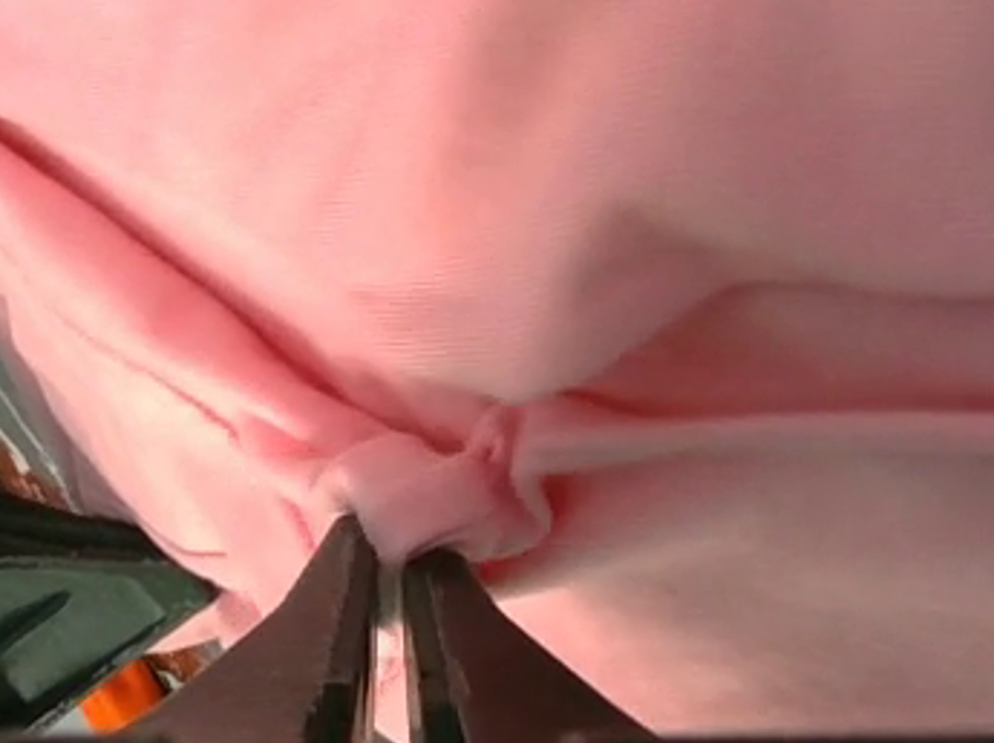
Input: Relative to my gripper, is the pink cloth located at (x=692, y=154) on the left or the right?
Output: Right.
